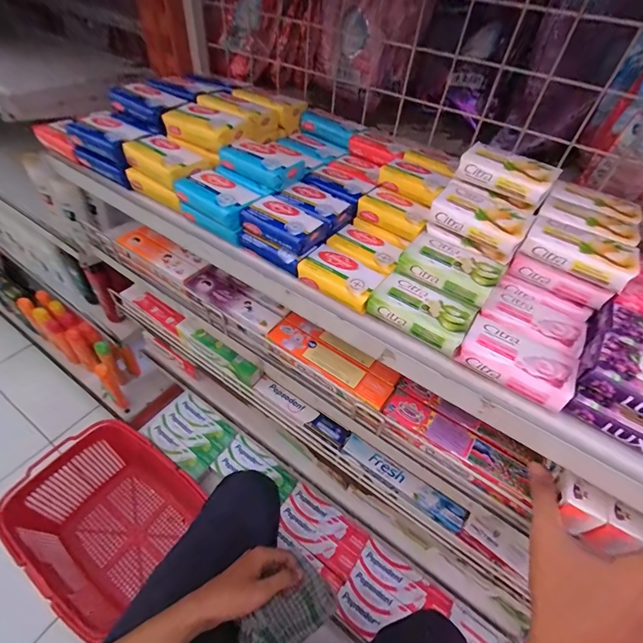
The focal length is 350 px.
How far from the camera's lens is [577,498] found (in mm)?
289

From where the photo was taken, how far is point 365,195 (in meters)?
0.370

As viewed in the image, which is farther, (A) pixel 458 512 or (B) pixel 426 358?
(A) pixel 458 512

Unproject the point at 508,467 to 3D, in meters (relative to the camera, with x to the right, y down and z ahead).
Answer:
(0.184, 0.143, 0.344)

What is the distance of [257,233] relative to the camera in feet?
1.133

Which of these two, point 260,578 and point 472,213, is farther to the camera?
point 260,578

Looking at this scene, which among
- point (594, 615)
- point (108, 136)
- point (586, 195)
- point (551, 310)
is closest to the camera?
point (594, 615)

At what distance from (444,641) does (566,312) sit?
47.7cm

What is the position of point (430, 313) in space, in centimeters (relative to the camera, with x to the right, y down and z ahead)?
(9.1, -0.7, 29.2)

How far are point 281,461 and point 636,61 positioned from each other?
29.31 inches

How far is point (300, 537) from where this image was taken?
2.573 feet

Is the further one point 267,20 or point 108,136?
point 267,20

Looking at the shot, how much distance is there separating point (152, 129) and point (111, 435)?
2.450 feet

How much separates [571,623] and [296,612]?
343 millimetres

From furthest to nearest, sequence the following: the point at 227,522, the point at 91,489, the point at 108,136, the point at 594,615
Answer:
1. the point at 91,489
2. the point at 227,522
3. the point at 108,136
4. the point at 594,615

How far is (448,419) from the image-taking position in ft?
1.228

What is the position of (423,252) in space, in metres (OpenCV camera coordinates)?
(0.092, -0.062, 0.313)

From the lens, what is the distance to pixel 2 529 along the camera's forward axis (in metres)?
0.730

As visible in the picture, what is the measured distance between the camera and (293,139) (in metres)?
0.471

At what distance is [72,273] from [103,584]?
2.326ft

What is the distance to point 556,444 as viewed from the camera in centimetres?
27.3

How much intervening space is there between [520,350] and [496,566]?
33.5 centimetres

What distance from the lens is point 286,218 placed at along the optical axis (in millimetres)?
338
